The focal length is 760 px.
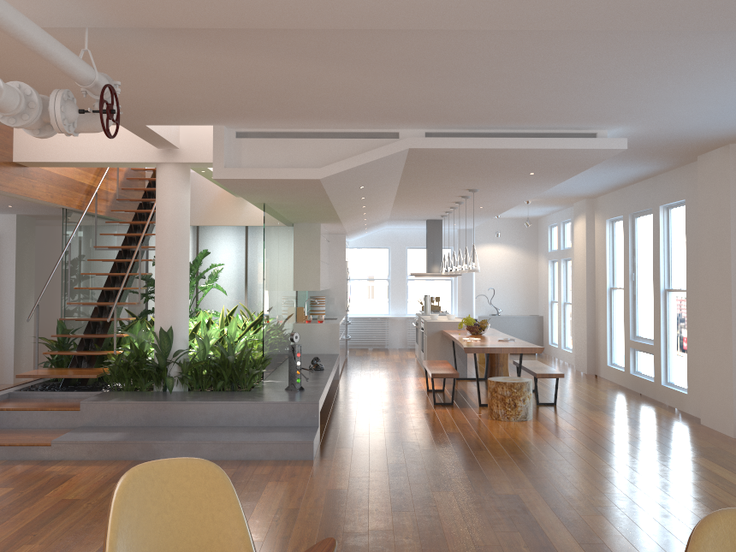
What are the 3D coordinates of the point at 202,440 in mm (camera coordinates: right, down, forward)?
(-1326, 1315, 6140)

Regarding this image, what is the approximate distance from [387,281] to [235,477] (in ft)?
35.5

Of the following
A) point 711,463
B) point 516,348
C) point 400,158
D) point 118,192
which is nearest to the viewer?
point 711,463

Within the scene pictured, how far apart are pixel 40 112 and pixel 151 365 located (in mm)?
4108

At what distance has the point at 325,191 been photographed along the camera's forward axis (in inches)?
278

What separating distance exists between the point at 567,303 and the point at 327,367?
19.2 ft

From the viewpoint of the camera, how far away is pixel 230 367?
7263mm

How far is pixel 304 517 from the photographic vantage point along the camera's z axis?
4.65 m

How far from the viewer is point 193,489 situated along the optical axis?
9.70ft

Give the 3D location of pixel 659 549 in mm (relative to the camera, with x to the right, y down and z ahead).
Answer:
(1557, 1462, 4076)

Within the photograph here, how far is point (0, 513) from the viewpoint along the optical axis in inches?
187

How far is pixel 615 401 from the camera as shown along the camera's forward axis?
9024mm

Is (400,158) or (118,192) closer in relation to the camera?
(400,158)

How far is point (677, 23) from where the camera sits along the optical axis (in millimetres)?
3460

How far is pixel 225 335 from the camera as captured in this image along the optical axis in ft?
26.2

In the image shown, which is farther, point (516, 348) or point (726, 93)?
point (516, 348)

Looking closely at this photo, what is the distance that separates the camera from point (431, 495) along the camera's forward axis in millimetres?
5097

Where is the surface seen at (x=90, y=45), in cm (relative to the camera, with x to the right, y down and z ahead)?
(-151, -125, 411)

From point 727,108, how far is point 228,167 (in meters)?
3.92

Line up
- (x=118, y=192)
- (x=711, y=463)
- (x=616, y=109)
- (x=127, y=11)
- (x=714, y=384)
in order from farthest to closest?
(x=118, y=192)
(x=714, y=384)
(x=711, y=463)
(x=616, y=109)
(x=127, y=11)

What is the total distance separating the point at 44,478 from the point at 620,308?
25.9 feet

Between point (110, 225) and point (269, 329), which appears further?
point (110, 225)

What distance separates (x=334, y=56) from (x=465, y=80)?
3.15ft
